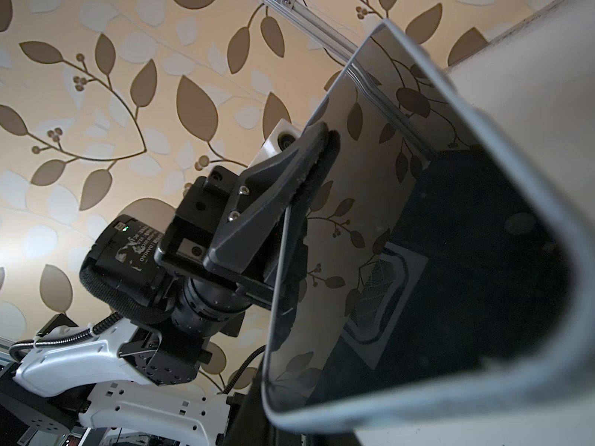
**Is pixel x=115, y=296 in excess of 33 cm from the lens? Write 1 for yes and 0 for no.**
0

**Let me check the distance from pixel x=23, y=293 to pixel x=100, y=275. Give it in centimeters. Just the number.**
63.2

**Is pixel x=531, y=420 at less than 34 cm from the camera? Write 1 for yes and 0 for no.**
1

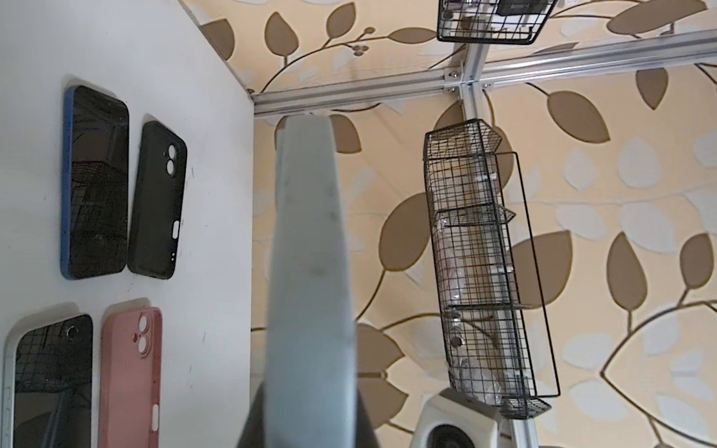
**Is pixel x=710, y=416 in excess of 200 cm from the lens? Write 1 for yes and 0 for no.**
0

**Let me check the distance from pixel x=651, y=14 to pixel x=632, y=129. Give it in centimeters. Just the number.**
17.4

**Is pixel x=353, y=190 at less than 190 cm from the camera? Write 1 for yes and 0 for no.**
1

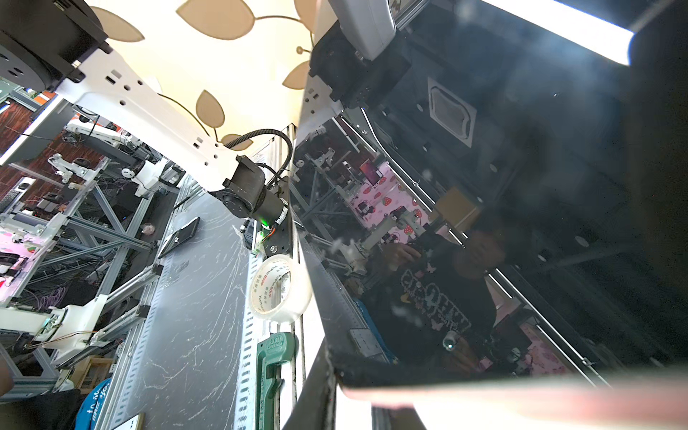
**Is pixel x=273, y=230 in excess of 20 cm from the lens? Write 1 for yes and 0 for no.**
1

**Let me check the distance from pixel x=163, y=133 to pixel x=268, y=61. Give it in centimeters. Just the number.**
37.4

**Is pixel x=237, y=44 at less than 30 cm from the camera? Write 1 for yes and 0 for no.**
0

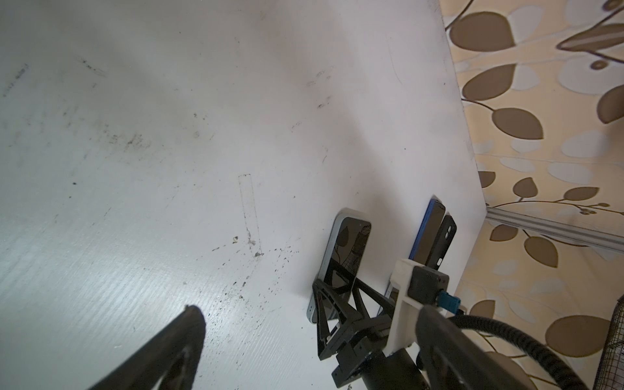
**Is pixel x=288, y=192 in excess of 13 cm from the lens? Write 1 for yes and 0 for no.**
1

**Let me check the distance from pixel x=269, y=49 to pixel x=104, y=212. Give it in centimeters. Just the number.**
18.2

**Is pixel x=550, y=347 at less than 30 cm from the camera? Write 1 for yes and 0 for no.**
0

